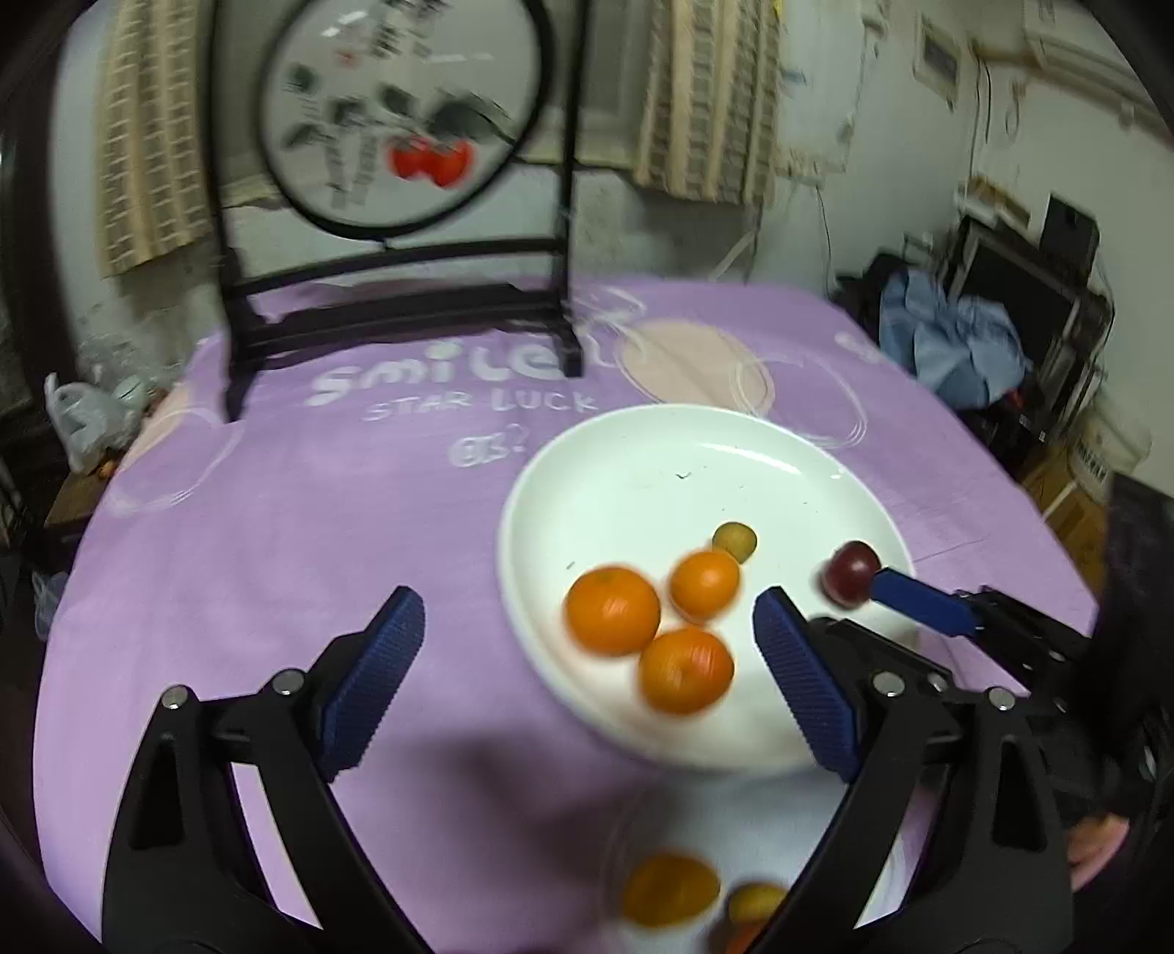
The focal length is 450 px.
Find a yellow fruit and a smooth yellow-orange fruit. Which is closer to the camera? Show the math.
Yellow fruit: pixel (735, 538), depth ≈ 24.8 cm
Smooth yellow-orange fruit: pixel (609, 607), depth ≈ 19.0 cm
Comparison: 19.0 < 24.8
Answer: smooth yellow-orange fruit
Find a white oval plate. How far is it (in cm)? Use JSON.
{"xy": [637, 488], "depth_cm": 30.0}
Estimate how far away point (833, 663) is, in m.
0.075
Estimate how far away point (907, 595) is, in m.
0.171
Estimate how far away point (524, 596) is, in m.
0.206
